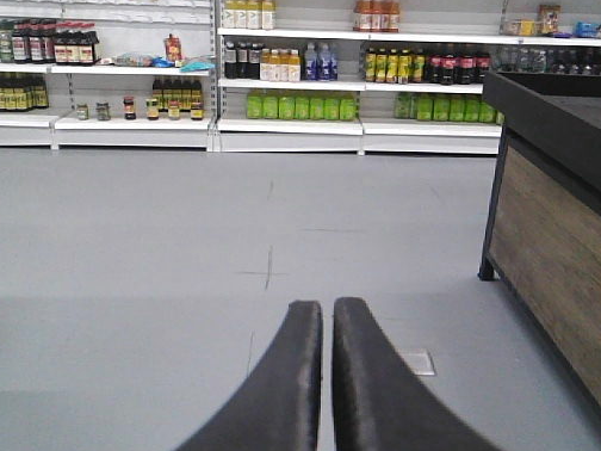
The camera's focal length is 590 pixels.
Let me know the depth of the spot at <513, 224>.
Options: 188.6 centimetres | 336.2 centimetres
188.6 centimetres
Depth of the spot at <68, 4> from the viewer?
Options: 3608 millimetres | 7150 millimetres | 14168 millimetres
3608 millimetres
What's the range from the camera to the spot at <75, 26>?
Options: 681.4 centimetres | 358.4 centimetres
358.4 centimetres
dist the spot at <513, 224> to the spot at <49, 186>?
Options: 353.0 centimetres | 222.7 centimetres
222.7 centimetres
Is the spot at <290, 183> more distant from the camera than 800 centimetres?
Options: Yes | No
No
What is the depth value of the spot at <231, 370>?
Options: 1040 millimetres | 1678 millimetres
1678 millimetres
